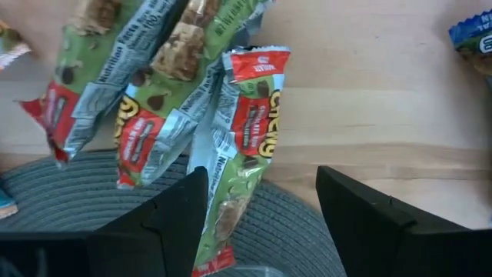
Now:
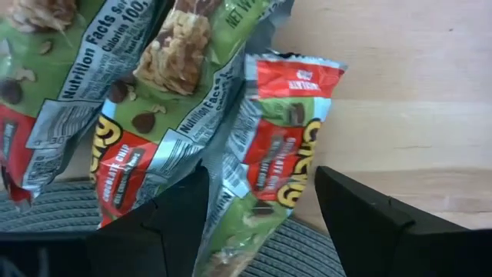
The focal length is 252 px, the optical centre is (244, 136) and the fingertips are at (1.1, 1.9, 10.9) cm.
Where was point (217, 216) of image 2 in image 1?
[218, 176]
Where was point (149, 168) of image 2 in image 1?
[158, 136]
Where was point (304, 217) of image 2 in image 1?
[277, 182]
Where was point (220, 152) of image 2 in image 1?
[208, 130]
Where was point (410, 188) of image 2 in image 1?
[359, 158]
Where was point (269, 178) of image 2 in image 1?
[251, 138]
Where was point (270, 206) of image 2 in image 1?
[255, 159]
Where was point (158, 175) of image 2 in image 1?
[164, 143]
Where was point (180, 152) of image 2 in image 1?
[181, 126]
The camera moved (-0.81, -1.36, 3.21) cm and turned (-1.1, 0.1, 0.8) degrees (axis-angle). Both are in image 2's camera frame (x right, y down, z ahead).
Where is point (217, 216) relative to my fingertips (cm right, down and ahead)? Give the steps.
Match in image 1: (218, 176)
Lens distortion: small
Without the rotation = (218, 176) rotated by (1.1, -0.1, -0.8) degrees = (218, 171)
Disparity in y = 171 - 216 = -45 px
Pixels from centre = 171 - 136 = 35 px
Depth = (focal length * move down - pixels from centre * move ahead) / disparity = (252 * (-1.36) - 35 * 3.21) / (-45) = (-342.72 - 112.35) / (-45) = -455.07 / (-45) = 10.1 cm
Right of the camera = (x - centre x) * depth / focal length = (217 - 244) * 10.1 / 252 = -1.1 cm
Down from the camera = (y - centre y) * depth / focal length = (216 - 136) * 10.1 / 252 = 3.2 cm
From the fingertips = (right, down, depth) - fingertips = (-1.1, 3.2, 10.1) - (1.1, 1.9, 10.9) = (-2.2, 1.3, -0.8) cm
Would the fingertips close on that exact spot? maybe
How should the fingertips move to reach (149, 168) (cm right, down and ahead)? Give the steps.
Match in image 1: (158, 136)
Lens distortion: small
Without the rotation = (158, 136) rotated by (1.1, -0.1, -0.8) degrees = (157, 132)
Disparity in y = 132 - 168 = -36 px
Pixels from centre = 132 - 136 = -4 px
Depth = (focal length * move down - pixels from centre * move ahead) / disparity = (252 * (-1.36) - (-4) * 3.21) / (-36) = (-342.72 - (-12.84)) / (-36) = -329.88 / (-36) = 9.2 cm
Right of the camera = (x - centre x) * depth / focal length = (149 - 244) * 9.2 / 252 = -3.5 cm
Down from the camera = (y - centre y) * depth / focal length = (168 - 136) * 9.2 / 252 = 1.2 cm
From the fingertips = (right, down, depth) - fingertips = (-3.5, 1.2, 9.2) - (1.1, 1.9, 10.9) = (-4.6, -0.7, -1.7) cm
Would the fingertips close on that exact spot? maybe
